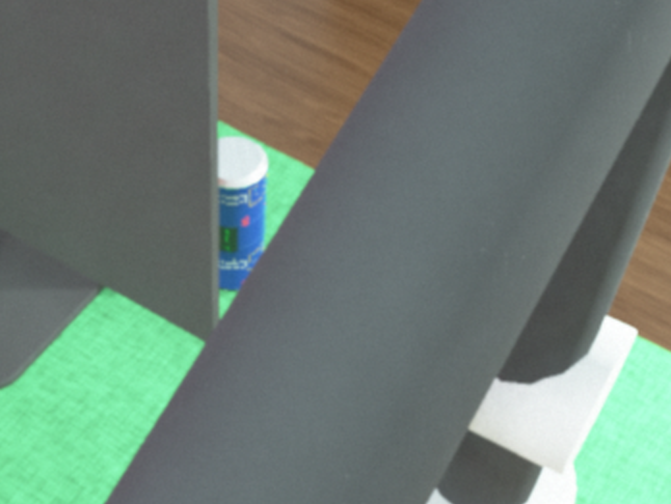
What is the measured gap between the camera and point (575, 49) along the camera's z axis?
1.195ft

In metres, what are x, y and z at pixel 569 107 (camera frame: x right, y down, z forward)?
(0.066, -0.041, 0.359)

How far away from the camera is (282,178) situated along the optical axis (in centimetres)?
110.7

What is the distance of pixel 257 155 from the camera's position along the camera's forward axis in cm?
93.6

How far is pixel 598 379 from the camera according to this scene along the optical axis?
727mm

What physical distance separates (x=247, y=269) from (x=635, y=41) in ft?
2.120

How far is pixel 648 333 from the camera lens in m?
2.053

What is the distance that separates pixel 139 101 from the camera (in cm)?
71.8

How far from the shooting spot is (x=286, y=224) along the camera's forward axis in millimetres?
357

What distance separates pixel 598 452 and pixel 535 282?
0.621m

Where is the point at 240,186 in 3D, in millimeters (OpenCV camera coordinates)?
(-72, -49, 920)

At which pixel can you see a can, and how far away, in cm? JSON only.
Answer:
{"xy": [240, 209], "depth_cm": 93.9}

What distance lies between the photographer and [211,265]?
792mm

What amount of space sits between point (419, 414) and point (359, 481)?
2.6cm
